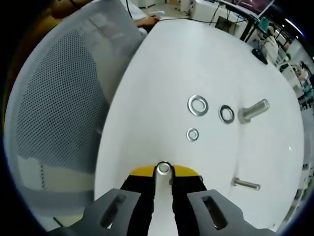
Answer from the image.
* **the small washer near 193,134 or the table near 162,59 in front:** the small washer
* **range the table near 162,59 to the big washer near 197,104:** 12.1 cm
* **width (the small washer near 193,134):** 2.0 cm
